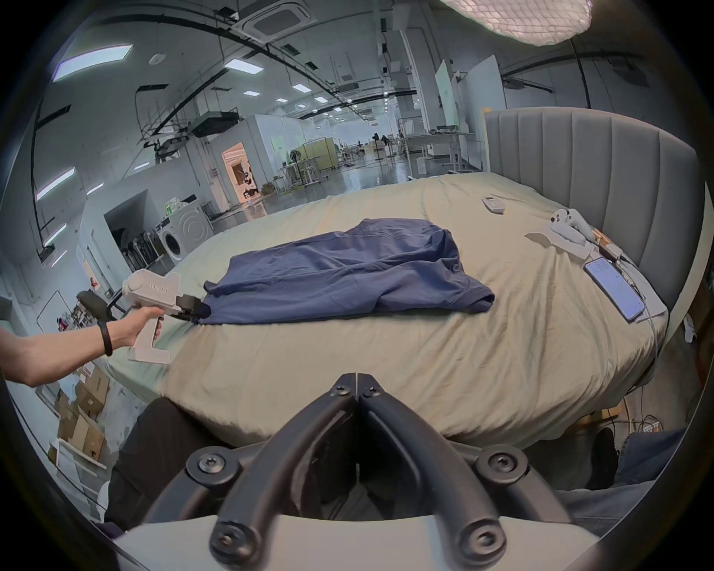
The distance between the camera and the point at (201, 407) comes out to 24.0 centimeters.
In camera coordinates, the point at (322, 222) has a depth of 75.7 centimeters.
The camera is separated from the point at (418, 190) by 83.8 centimeters.
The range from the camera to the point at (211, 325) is 40.7 centimeters.
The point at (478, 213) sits 52.7 centimeters from the camera.
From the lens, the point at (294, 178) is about 573.3 centimeters away.
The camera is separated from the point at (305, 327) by 33.9 centimeters.
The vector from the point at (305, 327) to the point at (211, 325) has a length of 25.9 centimeters.
